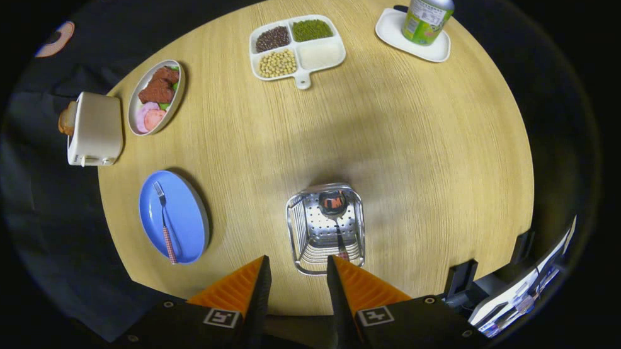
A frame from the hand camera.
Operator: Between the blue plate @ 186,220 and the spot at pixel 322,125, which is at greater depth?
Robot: The blue plate @ 186,220.
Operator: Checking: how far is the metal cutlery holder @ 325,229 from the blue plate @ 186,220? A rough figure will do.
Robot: 0.26 metres.
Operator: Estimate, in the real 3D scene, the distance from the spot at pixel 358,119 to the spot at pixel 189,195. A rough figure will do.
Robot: 0.32 metres.
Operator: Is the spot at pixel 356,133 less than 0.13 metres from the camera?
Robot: No.
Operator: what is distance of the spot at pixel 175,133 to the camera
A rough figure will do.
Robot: 0.34 metres.
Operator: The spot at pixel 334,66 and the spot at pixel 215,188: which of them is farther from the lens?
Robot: The spot at pixel 215,188.
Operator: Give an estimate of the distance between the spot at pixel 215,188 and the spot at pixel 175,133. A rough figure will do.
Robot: 0.16 metres.
